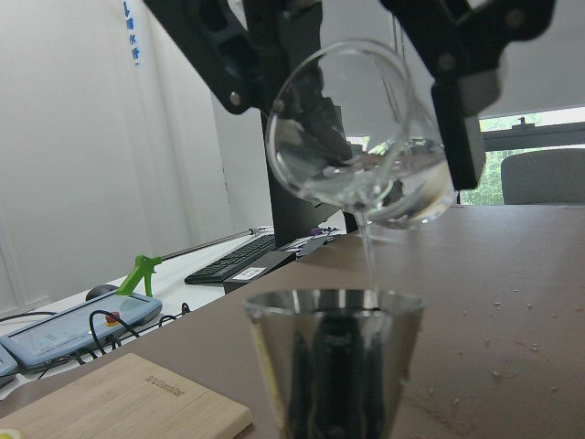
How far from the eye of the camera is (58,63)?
92.11 inches

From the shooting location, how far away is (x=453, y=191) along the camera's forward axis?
0.546ft

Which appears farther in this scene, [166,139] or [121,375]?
[166,139]

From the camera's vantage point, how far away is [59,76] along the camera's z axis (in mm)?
2347

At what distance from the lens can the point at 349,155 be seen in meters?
0.145

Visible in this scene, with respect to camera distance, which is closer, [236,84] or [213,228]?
[236,84]

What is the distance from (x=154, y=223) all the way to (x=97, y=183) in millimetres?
421

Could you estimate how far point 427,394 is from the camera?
43.7 cm

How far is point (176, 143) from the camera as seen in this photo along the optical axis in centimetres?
251.0

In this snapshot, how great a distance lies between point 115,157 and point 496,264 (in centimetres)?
238.5

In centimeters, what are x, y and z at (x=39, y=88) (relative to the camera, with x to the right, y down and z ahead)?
(-135.8, -71.7, 227.1)

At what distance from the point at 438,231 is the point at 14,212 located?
214.7 cm

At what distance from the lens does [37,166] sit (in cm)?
227.7

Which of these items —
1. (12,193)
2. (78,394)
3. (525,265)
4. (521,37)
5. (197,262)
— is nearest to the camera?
(521,37)

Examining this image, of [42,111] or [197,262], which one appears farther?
[42,111]

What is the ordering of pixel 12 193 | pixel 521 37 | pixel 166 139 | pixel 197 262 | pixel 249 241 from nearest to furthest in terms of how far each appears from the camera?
pixel 521 37, pixel 197 262, pixel 249 241, pixel 12 193, pixel 166 139

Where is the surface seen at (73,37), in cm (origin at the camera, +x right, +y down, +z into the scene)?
(-123.7, -103.7, 238.8)

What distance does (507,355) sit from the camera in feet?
1.588

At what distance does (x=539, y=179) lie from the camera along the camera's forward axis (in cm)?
198.0

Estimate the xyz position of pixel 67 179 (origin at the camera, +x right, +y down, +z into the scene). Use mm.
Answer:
(-1273, -238, 2396)

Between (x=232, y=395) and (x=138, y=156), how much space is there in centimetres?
243.8

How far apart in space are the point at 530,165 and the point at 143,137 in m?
2.132

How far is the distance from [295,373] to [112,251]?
2.716 m
